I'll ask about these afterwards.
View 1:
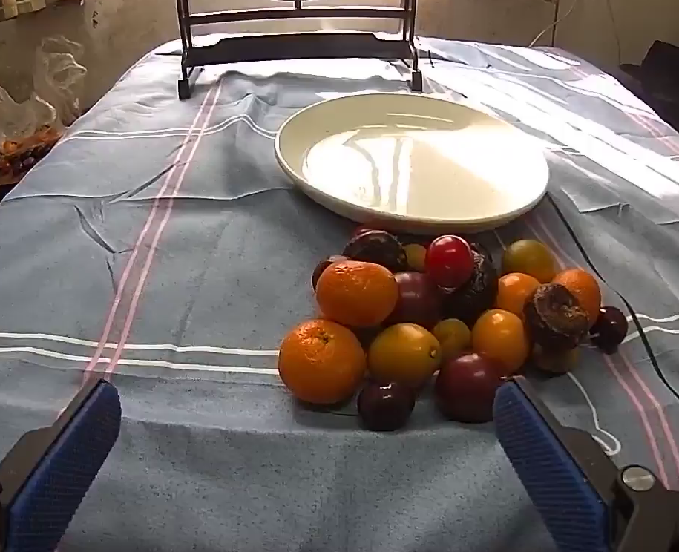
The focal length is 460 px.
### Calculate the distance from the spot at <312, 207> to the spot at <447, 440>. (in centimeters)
~22.4 cm

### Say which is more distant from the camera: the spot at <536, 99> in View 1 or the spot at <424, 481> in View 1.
the spot at <536, 99> in View 1

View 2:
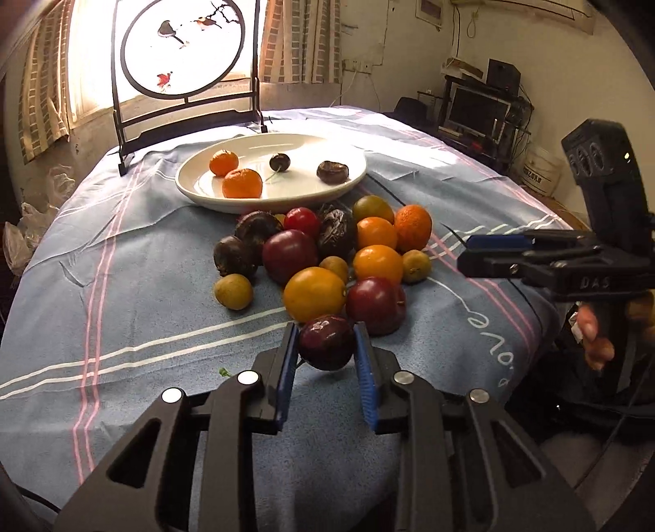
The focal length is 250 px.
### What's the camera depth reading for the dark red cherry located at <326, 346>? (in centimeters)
~11.0 cm

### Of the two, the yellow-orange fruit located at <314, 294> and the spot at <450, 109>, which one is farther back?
the spot at <450, 109>

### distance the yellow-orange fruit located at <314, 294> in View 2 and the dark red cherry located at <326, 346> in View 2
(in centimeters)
~4.5 cm

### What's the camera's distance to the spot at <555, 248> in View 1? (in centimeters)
~35.0 cm

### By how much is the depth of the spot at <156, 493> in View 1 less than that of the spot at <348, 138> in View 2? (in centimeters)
34.0 cm

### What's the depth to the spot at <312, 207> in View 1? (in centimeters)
~36.9 cm

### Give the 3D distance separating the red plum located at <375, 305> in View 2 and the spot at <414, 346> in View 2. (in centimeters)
~3.5 cm

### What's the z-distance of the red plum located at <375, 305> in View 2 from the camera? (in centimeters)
~14.6 cm

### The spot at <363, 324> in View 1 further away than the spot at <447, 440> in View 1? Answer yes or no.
yes

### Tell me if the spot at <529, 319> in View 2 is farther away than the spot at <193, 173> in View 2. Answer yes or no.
no

